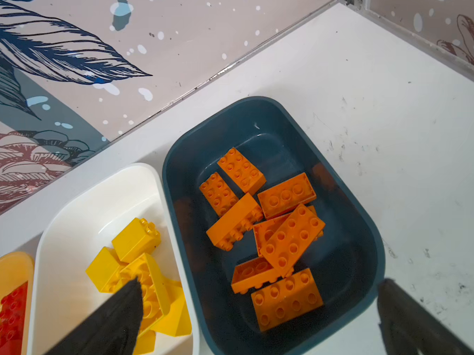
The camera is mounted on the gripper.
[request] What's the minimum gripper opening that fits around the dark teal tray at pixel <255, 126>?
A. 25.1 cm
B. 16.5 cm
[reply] B. 16.5 cm
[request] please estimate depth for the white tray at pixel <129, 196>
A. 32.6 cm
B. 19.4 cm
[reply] A. 32.6 cm
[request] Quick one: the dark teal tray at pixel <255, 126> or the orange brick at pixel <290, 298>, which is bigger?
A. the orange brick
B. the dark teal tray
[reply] B. the dark teal tray
